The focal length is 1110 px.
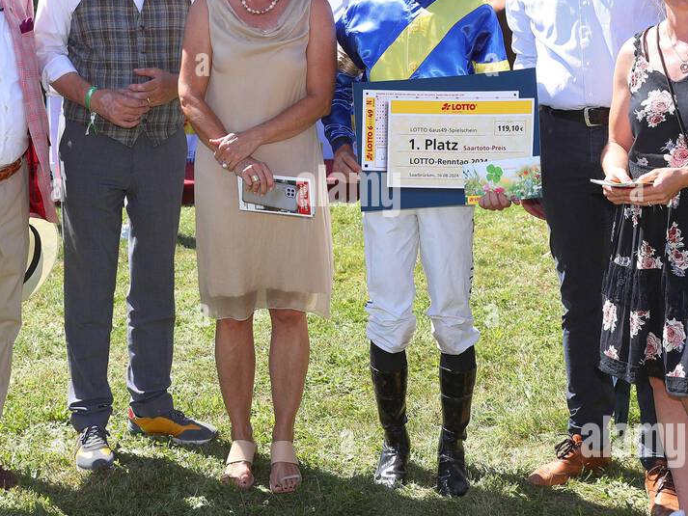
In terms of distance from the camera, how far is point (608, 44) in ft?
13.1

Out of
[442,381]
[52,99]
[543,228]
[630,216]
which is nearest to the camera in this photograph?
[630,216]

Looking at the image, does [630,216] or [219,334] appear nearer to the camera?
[630,216]

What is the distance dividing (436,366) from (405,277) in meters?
1.57

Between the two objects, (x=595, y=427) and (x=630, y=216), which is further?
(x=595, y=427)

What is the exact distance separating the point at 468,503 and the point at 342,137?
1452 millimetres

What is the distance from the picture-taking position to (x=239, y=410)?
4409mm

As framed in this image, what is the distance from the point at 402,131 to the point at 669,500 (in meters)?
1.64

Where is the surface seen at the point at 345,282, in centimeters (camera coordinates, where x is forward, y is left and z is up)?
(731, -1, -16)

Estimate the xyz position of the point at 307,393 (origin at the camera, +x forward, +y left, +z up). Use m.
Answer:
(5.34, 0.18, -0.65)

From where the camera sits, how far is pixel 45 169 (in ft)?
13.9

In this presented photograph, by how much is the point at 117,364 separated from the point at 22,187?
1676 mm

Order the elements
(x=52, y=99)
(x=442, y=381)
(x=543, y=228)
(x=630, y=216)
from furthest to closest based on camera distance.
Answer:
1. (x=543, y=228)
2. (x=52, y=99)
3. (x=442, y=381)
4. (x=630, y=216)

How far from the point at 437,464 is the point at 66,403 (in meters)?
1.86

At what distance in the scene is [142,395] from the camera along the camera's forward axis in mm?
4844

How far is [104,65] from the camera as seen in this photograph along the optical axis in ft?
14.4

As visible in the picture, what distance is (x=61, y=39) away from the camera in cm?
443

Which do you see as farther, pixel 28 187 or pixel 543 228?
pixel 543 228

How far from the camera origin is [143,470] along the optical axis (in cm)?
447

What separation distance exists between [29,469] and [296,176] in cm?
164

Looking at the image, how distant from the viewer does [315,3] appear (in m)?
4.02

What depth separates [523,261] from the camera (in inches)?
304

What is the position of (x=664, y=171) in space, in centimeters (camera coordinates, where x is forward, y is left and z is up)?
(334, -97, 26)
